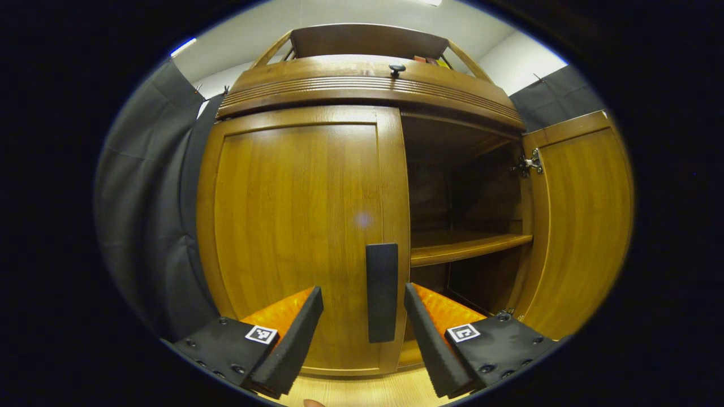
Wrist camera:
Estimate the depth separation of the point at [485, 313] relative to the point at [371, 257]. Use cm. Answer: 12.1
How far apart are the small round knob at [397, 70] and the point at [399, 134] in real space, point to point (cm)? Answer: 13.2
Along the viewing direction, how far away is the small round knob at [397, 70] (cm)? Answer: 19.4
What depth would a depth sensor at the camera report for the cabinet at [367, 91] (cm)? Answer: 19.7
Using depth, how far is the point at [331, 312] from the cabinet at [367, 91] (cm)? Answer: 32.2
If you measured from the camera, would the point at [366, 173] or the point at [478, 266] be closer? Answer: point at [366, 173]
depth of the point at [362, 277]
Use cm. Answer: 18.3
